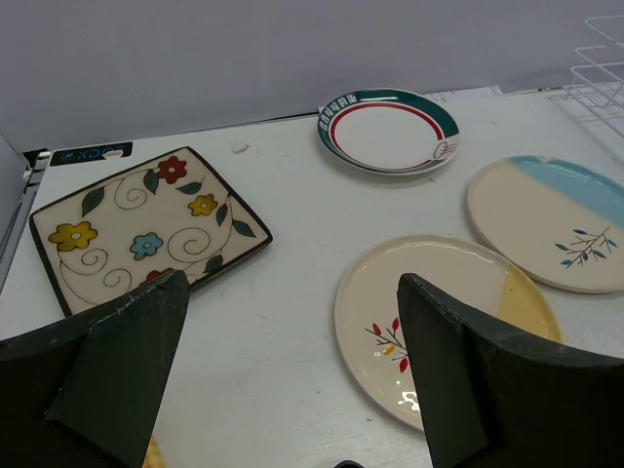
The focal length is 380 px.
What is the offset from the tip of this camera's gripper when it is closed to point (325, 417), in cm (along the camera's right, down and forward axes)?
(2.2, 13.3, 16.8)

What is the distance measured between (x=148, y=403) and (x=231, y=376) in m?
0.237

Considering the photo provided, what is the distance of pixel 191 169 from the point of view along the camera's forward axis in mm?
496

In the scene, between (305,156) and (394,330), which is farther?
(305,156)

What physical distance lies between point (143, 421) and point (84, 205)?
1.382ft

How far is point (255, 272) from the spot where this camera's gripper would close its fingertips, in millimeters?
265

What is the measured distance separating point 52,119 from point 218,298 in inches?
14.99

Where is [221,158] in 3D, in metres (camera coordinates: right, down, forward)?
(-0.115, -0.110, 0.531)

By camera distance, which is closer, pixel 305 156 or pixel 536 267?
pixel 536 267

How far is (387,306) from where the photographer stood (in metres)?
0.374

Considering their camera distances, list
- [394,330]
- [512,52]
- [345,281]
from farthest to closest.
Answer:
[512,52]
[345,281]
[394,330]

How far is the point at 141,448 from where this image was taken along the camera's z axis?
111 mm

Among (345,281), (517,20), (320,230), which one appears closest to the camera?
(345,281)

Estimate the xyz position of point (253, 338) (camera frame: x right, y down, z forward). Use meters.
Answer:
(-0.049, 0.096, 0.362)

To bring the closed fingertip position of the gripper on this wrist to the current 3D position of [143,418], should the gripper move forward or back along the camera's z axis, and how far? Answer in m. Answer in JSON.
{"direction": "back", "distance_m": 0.038}

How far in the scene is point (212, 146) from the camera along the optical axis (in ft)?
1.800

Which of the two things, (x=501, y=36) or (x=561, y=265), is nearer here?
(x=561, y=265)

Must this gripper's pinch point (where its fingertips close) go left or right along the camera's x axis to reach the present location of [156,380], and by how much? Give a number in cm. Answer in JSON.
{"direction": "left", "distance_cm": 4.1}

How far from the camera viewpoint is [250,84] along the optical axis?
0.571 m

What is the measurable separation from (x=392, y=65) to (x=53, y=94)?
1.614 feet

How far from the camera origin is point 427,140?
54.6 centimetres

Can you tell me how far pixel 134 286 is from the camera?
38.9 centimetres

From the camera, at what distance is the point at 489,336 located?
0.082 meters

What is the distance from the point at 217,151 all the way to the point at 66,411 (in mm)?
495

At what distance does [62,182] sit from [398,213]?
1.441 ft

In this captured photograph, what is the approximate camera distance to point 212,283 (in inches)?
15.84

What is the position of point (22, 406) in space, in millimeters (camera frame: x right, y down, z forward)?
(-48, 29, 65)
